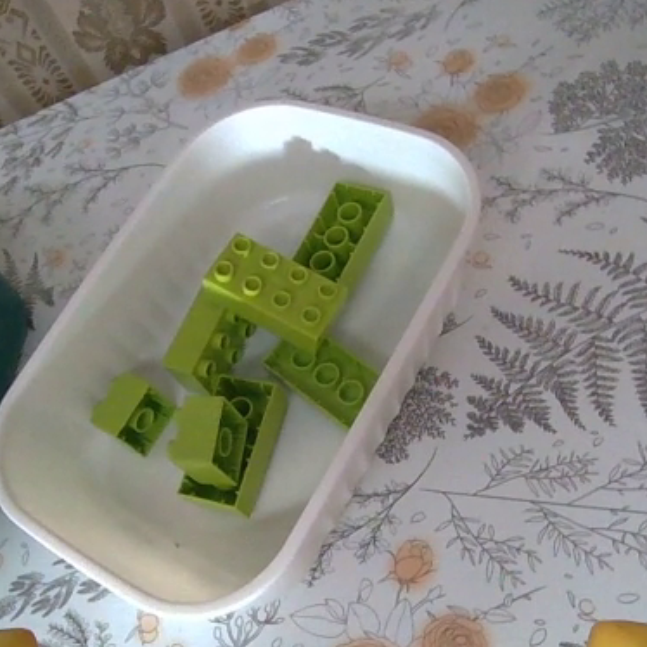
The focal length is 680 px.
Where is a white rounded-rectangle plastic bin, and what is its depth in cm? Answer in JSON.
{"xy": [256, 175], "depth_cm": 37.9}
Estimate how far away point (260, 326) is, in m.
0.337
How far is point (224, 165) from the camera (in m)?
0.367
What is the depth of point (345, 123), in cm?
33.3
